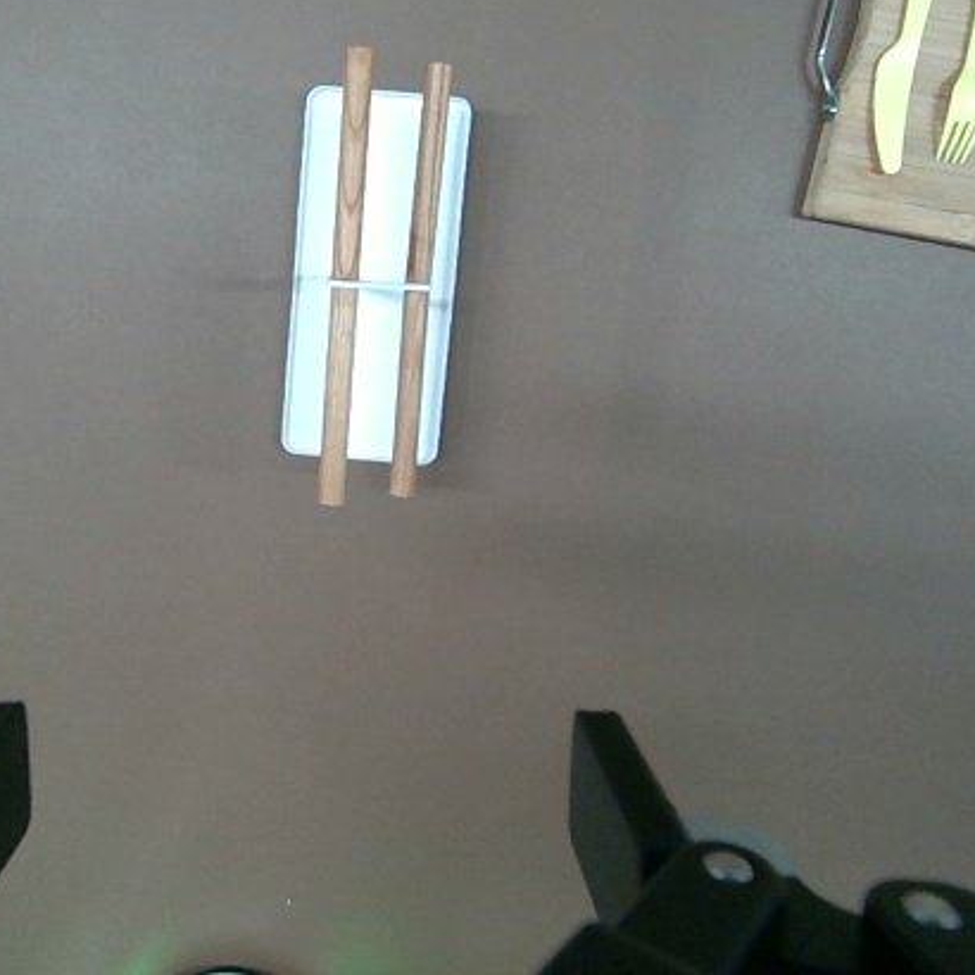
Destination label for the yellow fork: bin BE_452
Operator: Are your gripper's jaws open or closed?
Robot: Open
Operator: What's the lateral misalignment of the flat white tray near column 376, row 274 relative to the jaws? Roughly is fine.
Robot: Right: 2 cm
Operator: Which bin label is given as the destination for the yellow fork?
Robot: The yellow fork should go to bin BE_452.
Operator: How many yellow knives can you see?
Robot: One yellow knife
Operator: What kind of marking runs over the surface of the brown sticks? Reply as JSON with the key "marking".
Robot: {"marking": "wood grain"}
